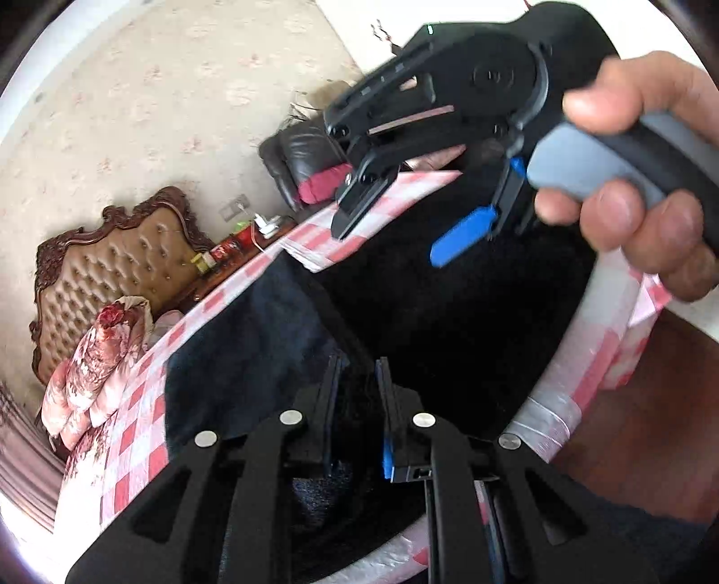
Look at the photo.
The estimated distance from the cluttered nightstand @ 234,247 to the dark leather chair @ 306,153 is 601 millimeters.
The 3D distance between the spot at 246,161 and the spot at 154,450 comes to 1567 millimeters.
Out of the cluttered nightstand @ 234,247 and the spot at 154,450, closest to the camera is the spot at 154,450.
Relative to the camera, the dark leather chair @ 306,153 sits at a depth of 1169 millimeters.
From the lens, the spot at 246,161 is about 1370 millimeters away.
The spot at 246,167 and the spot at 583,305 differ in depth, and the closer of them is the spot at 583,305.
